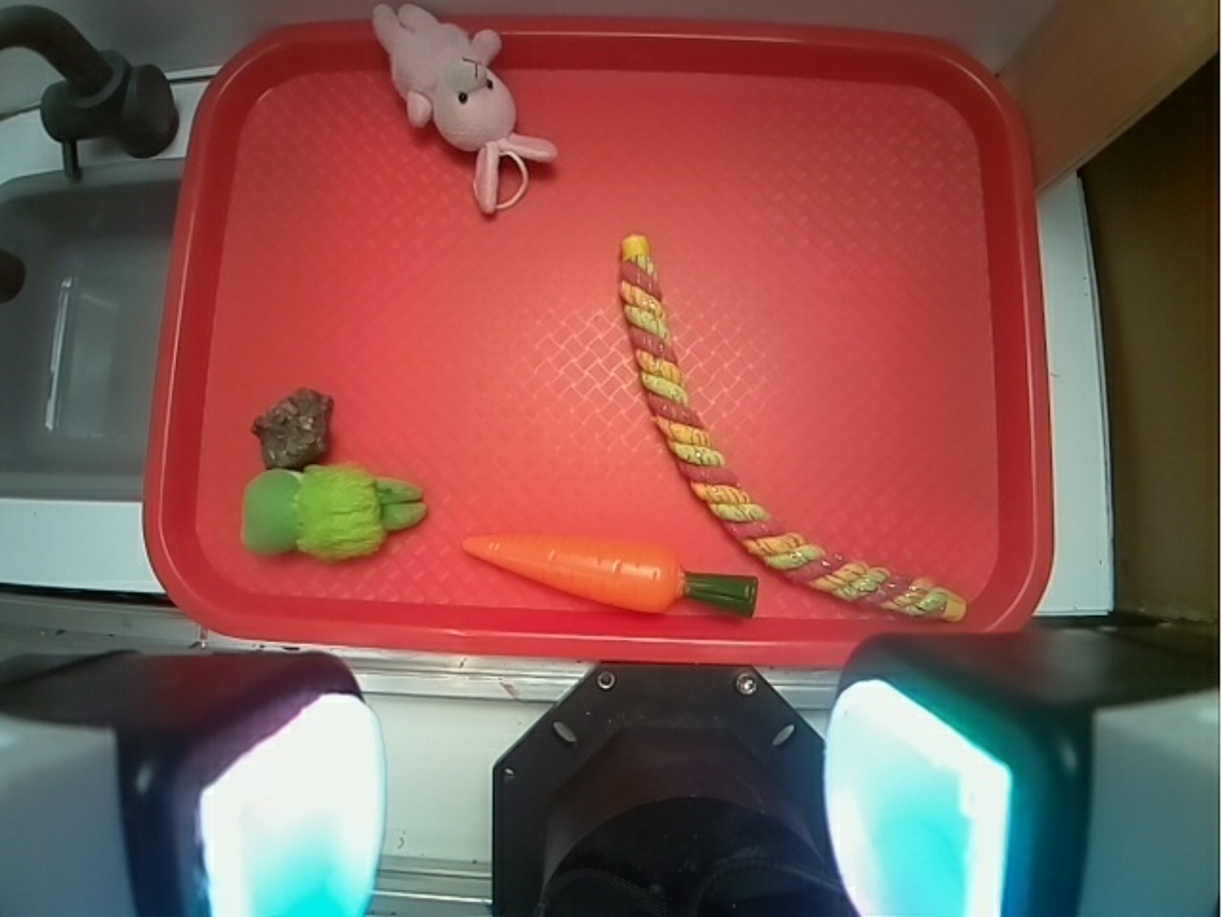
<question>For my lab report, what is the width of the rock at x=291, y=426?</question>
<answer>1.3 inches</answer>
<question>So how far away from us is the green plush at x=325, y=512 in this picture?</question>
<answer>10.4 inches</answer>
